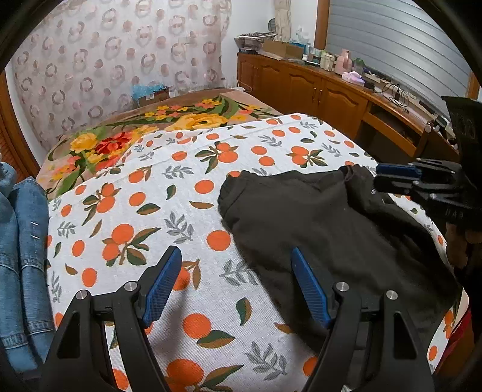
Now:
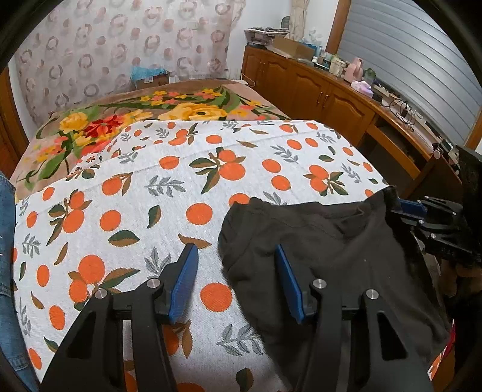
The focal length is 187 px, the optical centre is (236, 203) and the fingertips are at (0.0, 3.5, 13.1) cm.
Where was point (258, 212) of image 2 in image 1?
[246, 179]
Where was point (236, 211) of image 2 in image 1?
[230, 181]
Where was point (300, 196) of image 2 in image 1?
[283, 169]
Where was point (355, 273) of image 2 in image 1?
[337, 221]
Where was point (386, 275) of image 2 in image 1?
[369, 226]
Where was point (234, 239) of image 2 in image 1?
[227, 196]
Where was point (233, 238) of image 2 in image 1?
[226, 196]
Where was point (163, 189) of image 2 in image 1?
[176, 174]
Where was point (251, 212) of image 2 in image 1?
[240, 179]
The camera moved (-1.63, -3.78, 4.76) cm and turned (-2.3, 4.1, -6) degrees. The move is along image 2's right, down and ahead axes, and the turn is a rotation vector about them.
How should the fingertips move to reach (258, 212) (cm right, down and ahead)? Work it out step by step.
Match in image 1: (246, 179)
Lens distortion: small
With the camera's turn undone = (246, 179) rotated by (2.3, -4.1, 6) degrees = (236, 172)
Shift in y = 172 − 212 = -40 px
Pixels from centre = 172 − 203 = -31 px
Depth = (focal length × move down − pixels from centre × move ahead) ÷ shift = (187 × (-3.78) − (-31) × 4.76) ÷ (-40) = (-706.86 − (-147.56)) ÷ (-40) = -559.3 ÷ (-40) = 14.0 cm
Right of the camera = (x − centre x) × depth ÷ focal length = (258 − 236) × 14.0 ÷ 187 = 1.6 cm
Down from the camera = (y − centre y) × depth ÷ focal length = (212 − 203) × 14.0 ÷ 187 = 0.7 cm
Offset = (right, down, depth) − fingertips = (1.6, 0.7, 14.0) − (0.0, 3.5, 13.1) = (1.6, -2.8, 0.9) cm
Between the fingers? no
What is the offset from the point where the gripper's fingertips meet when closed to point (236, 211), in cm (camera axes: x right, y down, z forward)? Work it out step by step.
Match in image 1: (230, 181)
Lens distortion: small
With the camera's turn undone = (230, 181) rotated by (2.3, -4.1, 6) degrees = (219, 172)
Shift in y = 172 − 211 = -39 px
Pixels from centre = 172 − 203 = -31 px
Depth = (focal length × move down − pixels from centre × move ahead) ÷ shift = (187 × (-3.78) − (-31) × 4.76) ÷ (-39) = (-706.86 − (-147.56)) ÷ (-39) = -559.3 ÷ (-39) = 14.3 cm
Right of the camera = (x − centre x) × depth ÷ focal length = (236 − 236) × 14.3 ÷ 187 = 0.0 cm
Down from the camera = (y − centre y) × depth ÷ focal length = (211 − 203) × 14.3 ÷ 187 = 0.6 cm
Offset = (right, down, depth) − fingertips = (0.0, 0.6, 14.3) − (0.0, 3.5, 13.1) = (0.0, -2.9, 1.2) cm
Between the fingers? no
